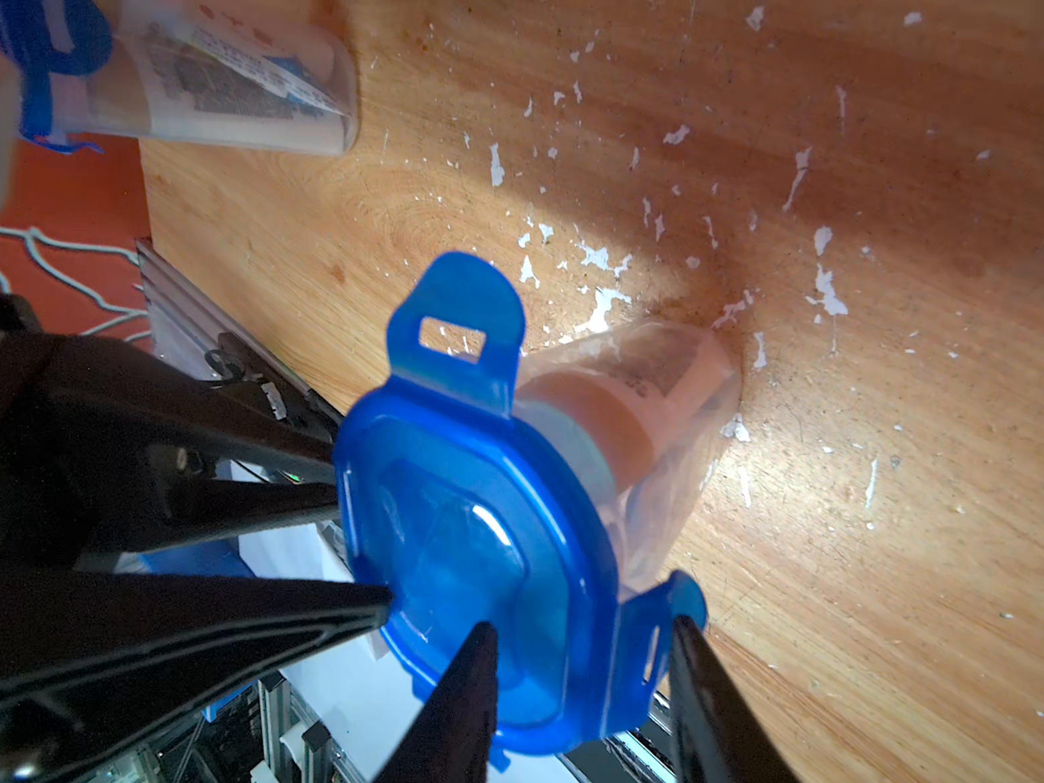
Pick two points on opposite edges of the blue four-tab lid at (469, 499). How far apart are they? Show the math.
Physical span ≈ 9.0 cm
Edge pixels: (392, 373), (613, 733)
Span in the image = √((613 − 392)² + (733 − 373)²) = 422 px
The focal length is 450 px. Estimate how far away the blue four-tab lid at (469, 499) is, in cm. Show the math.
Distance from the camera = focal length × physical span ÷ span in the image = 450 × 9.0 ÷ 422 = 9.6 cm
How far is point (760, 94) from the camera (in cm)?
17.1
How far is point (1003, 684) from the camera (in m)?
0.18
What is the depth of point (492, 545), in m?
0.10
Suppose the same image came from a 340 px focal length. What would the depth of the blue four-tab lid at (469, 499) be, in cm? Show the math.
Distance from the camera = focal length × physical span ÷ span in the image = 340 × 9.0 ÷ 422 = 7.3 cm
